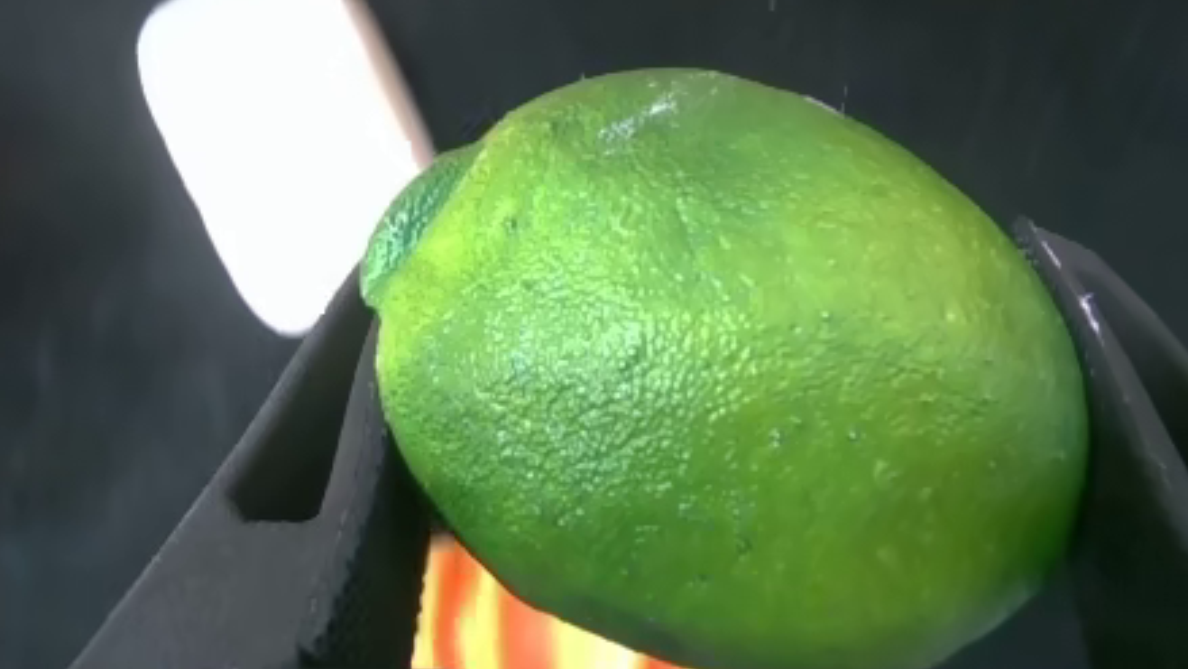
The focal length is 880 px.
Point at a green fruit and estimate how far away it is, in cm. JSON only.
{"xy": [734, 399], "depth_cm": 7.9}
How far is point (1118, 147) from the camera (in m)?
0.225
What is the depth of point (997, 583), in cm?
8.8
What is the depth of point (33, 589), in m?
0.280
